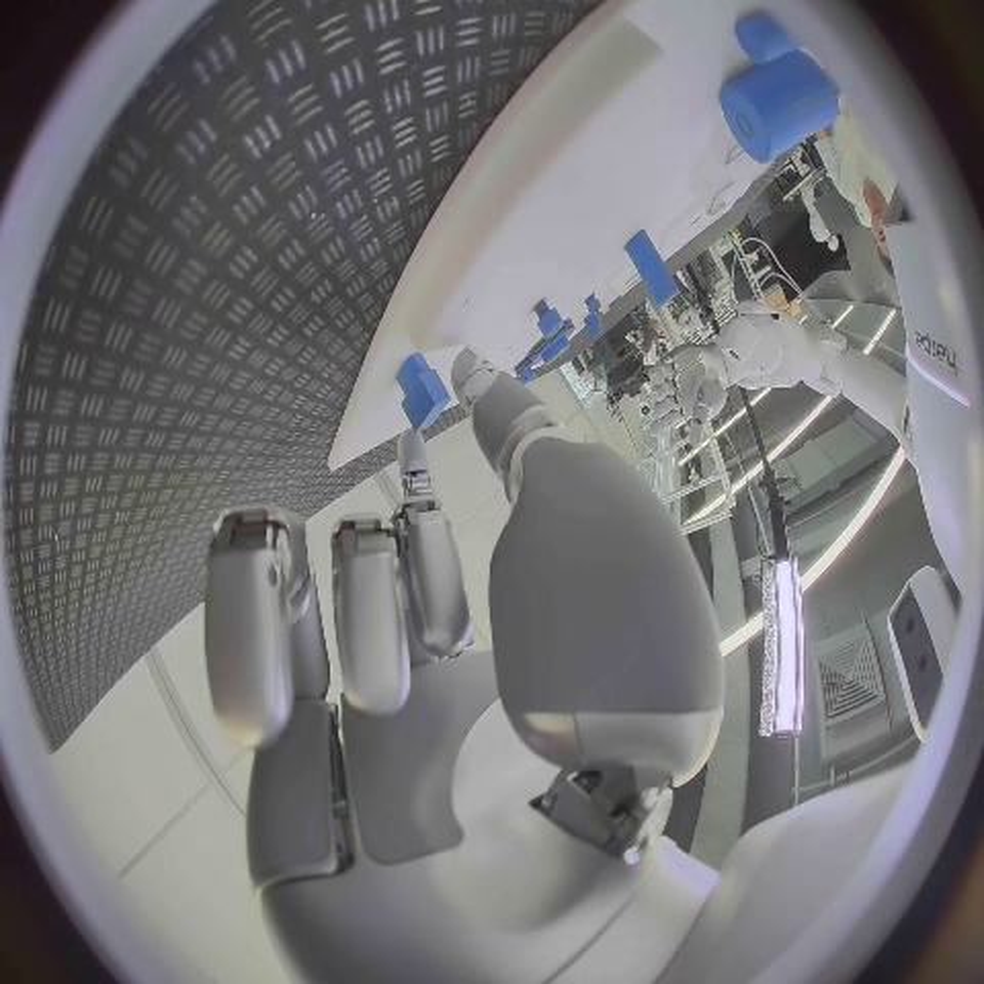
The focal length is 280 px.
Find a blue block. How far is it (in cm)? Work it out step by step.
Pixel: (425, 398)
Endpoints: (402, 399), (439, 381)
Size in pixels = sqrt((439 - 402)^2 + (399 - 381)^2) = 41 px
Physical size ≈ 1.9 cm
Depth = focal length * physical size / size in pixels = 280 * 1.9 / 41 = 13.0 cm
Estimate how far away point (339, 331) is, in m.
0.088
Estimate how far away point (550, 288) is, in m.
0.131
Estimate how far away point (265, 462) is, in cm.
11.5
